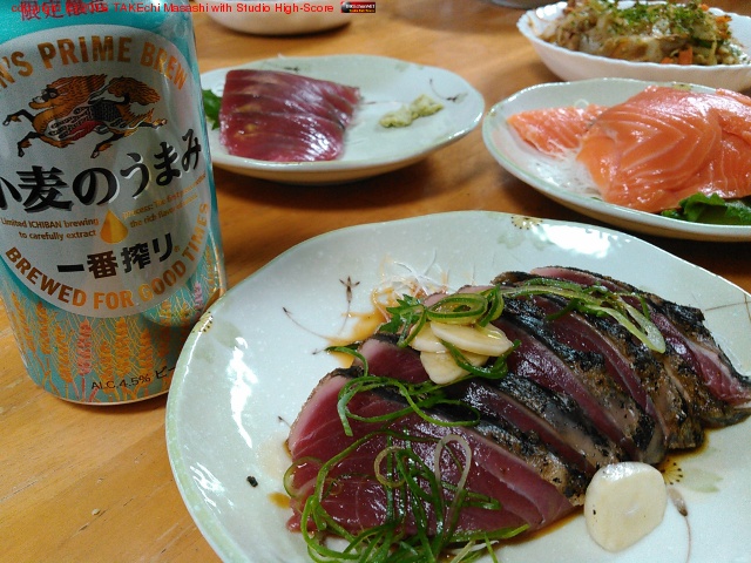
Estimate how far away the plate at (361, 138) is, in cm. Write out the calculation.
Endpoints: (209, 123), (480, 121)
Physical size ≈ 15.2 cm
Apparent size = sqrt((480 - 209)^2 + (123 - 121)^2) = 271 px
Focal length ≈ 650 px
Distance = focal length * physical size / apparent size = 650 * 15.2 / 271 = 36.5 cm
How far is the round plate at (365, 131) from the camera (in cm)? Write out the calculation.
Endpoints: (207, 124), (482, 117)
Physical size ≈ 15.4 cm
Apparent size = sqrt((482 - 207)^2 + (124 - 117)^2) = 275 px
Distance = focal length * physical size / apparent size = 650 * 15.4 / 275 = 36.4 cm
